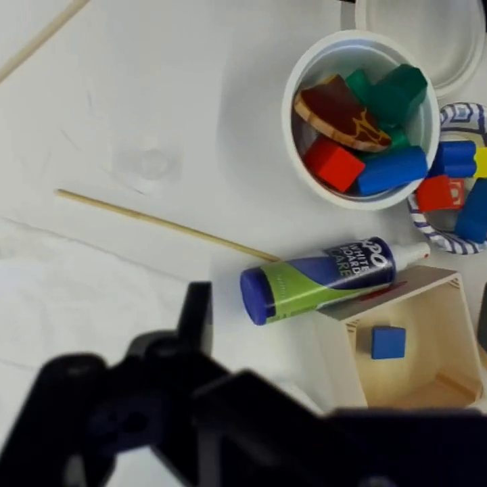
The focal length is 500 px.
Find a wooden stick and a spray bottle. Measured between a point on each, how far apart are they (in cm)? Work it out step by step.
Wooden stick: at (168, 225), depth ≈ 43.8 cm
Spray bottle: at (319, 277), depth ≈ 42.8 cm
Difference across the image ≈ 14.0 cm
Depth difference = 43.8 - 42.8 = 1.0 cm
Distance = √(difference across the image² + depth difference²) = √(14.0² + 1.0²) = 14.0 cm
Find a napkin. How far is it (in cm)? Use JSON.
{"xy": [38, 324], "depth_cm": 41.4}
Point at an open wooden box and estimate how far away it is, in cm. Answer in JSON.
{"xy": [416, 338], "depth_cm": 51.3}
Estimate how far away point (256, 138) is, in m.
0.460
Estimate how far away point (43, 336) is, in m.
0.416
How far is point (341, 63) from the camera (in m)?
0.440
